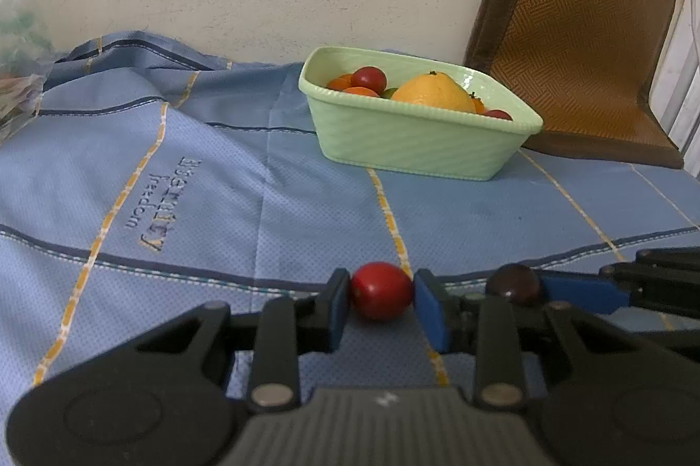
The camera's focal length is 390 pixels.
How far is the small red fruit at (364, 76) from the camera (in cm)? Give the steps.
Real size ≈ 3.0 cm
Edges: (353, 73), (386, 83)
Size in the image = √((386 - 353)² + (83 - 73)²) = 34 px
Distance from the camera = focal length × real size / size in the image = 390 × 3.0 / 34 = 34.4 cm
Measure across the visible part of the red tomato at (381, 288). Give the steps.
Real size ≈ 2.3 cm
Edges: (381, 262), (381, 320)
Size in the image = 320 - 262 = 58 px
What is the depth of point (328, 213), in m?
0.214
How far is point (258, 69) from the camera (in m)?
0.353
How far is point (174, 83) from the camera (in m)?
0.316
